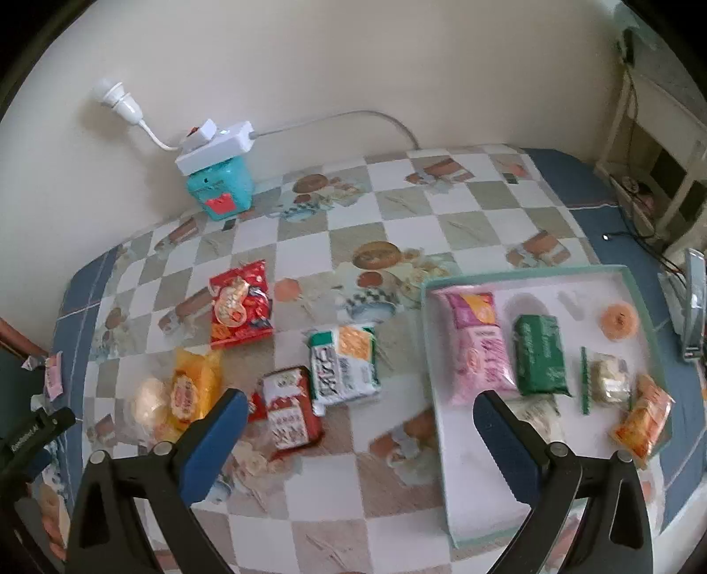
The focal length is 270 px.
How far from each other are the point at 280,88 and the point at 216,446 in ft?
1.300

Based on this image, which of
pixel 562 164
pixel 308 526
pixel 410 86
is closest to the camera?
pixel 308 526

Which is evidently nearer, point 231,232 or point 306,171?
point 231,232

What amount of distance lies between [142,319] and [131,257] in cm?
17.8

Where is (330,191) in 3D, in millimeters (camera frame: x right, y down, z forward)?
(-40, -169, 356)

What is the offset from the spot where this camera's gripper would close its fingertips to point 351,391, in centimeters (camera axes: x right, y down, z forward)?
(-0.7, 2.7, 7.8)

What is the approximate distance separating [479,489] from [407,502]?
6.1cm

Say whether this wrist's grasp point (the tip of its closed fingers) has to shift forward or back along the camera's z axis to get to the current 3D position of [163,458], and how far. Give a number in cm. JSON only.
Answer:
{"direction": "back", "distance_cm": 7.3}

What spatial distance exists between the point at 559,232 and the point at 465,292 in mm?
204

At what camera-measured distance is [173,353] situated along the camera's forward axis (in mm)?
269

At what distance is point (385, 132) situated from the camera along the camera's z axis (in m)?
0.354

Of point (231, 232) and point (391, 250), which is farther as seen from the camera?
point (231, 232)

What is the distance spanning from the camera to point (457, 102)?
310 millimetres

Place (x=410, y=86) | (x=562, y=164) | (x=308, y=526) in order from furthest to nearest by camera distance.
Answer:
(x=562, y=164) > (x=410, y=86) > (x=308, y=526)

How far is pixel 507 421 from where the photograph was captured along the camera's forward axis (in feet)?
0.252

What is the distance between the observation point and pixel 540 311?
0.236m

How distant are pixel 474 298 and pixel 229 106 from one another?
39.2 cm

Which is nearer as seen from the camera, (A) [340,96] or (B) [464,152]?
(A) [340,96]

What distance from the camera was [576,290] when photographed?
23.9cm

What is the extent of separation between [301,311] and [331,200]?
0.553 ft

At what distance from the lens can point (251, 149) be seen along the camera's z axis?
339mm

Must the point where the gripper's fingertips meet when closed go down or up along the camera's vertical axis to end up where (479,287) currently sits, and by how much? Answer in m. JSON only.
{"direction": "up", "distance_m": 0.058}

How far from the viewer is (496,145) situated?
0.366 metres

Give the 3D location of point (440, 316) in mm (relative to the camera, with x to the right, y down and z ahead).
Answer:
(68, 5, 218)

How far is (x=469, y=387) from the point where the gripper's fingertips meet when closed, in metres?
0.104

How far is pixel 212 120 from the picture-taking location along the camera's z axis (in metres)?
0.275

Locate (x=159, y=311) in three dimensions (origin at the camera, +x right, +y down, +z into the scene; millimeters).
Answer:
(-274, 0, 301)
